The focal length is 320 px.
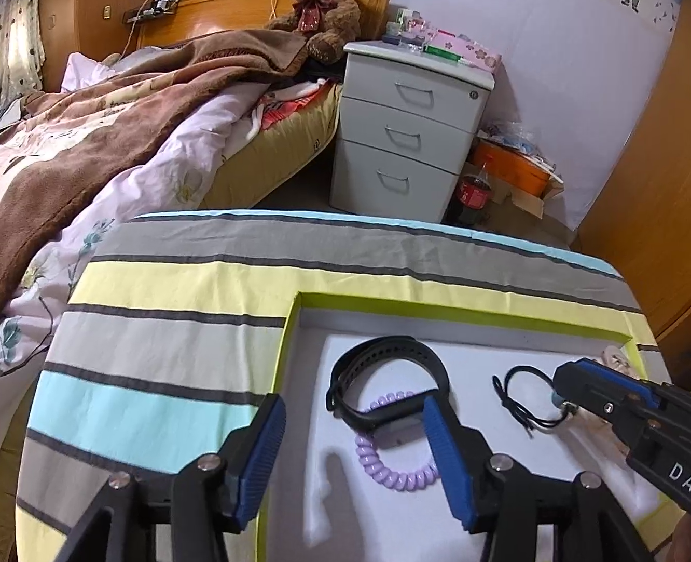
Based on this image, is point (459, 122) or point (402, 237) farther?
point (459, 122)

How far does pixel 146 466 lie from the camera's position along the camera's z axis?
12.5 centimetres

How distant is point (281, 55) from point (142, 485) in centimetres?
103.2

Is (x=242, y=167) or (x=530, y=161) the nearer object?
(x=242, y=167)

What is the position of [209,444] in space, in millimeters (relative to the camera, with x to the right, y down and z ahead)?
(-73, 83, 140)

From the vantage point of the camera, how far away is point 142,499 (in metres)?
0.058

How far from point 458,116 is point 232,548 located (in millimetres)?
916

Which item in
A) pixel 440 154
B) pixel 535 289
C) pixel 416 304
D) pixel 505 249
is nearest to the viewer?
pixel 416 304

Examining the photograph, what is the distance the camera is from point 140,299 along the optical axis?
0.194 m

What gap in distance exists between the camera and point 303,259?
9.21 inches

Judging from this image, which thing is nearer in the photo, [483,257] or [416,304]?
[416,304]

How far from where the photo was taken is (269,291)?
8.30 inches

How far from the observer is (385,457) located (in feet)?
0.477

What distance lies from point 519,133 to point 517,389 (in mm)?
1170

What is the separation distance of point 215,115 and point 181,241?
1.403 feet

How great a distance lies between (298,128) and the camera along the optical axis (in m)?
0.750

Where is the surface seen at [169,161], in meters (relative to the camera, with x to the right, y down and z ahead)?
(-0.268, -0.190, 0.413)

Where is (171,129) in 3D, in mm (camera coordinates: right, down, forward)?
(-316, -287, 478)

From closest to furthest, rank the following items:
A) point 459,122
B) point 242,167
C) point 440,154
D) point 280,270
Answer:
1. point 280,270
2. point 242,167
3. point 459,122
4. point 440,154

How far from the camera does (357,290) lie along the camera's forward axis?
0.221 meters

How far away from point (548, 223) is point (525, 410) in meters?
1.376

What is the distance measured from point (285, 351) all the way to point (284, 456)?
54mm

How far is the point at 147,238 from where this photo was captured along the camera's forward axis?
9.24 inches
